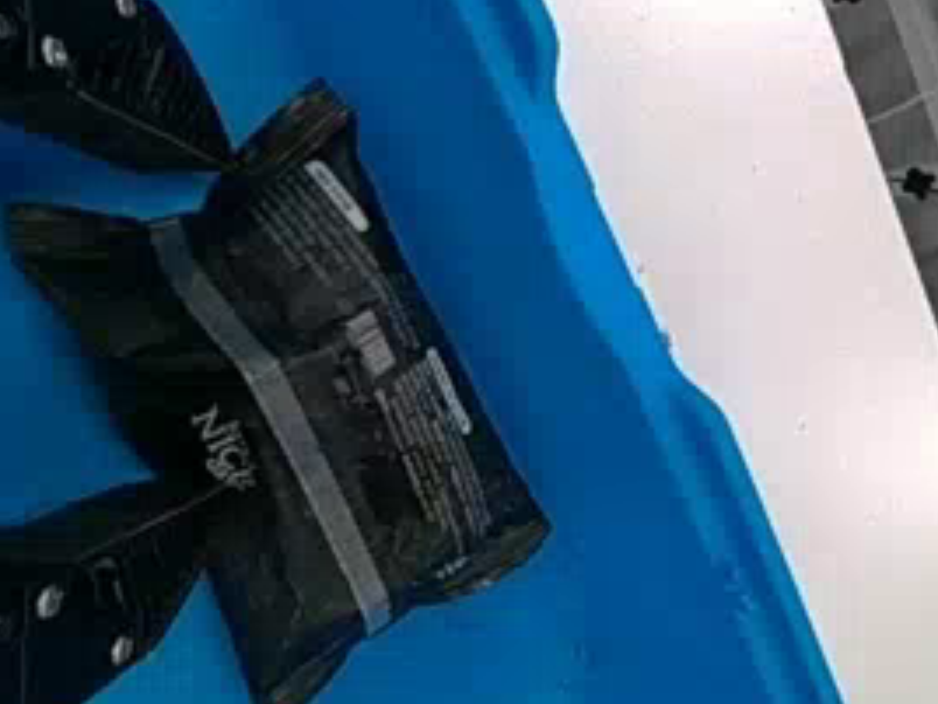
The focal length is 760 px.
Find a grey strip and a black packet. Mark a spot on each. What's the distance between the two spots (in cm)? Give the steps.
Grey strip: at (257, 366), depth: about 17.9 cm
Black packet: at (246, 309), depth: about 17.9 cm
Gap across the image: about 1.3 cm
Depth gap = 17.9 - 17.9 = 0.0 cm
Total distance = sqrt(gap across the image^2 + depth gap^2) = sqrt(1.3^2 + 0.0^2) = 1.3 cm
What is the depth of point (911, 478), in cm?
32.5
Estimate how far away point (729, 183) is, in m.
0.278
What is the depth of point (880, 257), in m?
0.316
